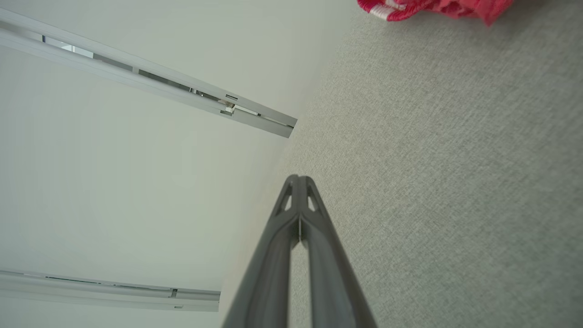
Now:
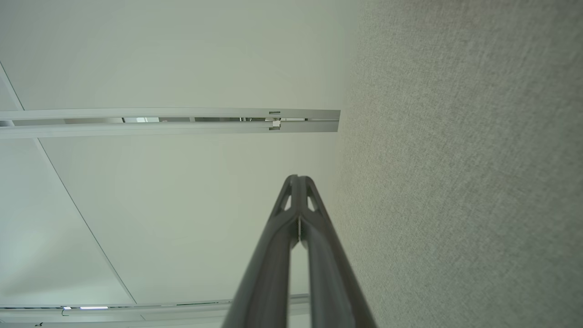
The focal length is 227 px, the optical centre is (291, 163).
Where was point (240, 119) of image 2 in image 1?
[191, 90]
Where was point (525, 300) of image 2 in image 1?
[416, 315]
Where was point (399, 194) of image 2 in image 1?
[332, 206]
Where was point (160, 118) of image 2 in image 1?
[95, 55]
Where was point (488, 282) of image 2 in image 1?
[390, 295]
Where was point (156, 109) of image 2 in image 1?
[94, 42]
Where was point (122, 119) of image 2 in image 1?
[42, 37]
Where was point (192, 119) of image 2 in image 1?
[135, 70]
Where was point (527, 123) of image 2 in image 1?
[454, 171]
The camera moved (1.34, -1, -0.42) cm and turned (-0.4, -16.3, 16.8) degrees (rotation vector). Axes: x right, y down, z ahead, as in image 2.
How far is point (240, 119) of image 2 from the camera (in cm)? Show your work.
Same point in image 1: (191, 90)
Lens distortion: small
Without the rotation = (191, 90) rotated by (0.4, 16.3, -16.8) degrees = (245, 115)
Shift in x = 245 - 240 = 5 px, too small to triangulate
Depth ≈ 61.7 cm
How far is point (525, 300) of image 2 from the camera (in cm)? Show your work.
Same point in image 1: (416, 315)
Lens distortion: too large to triangulate
Depth ≈ 10.9 cm
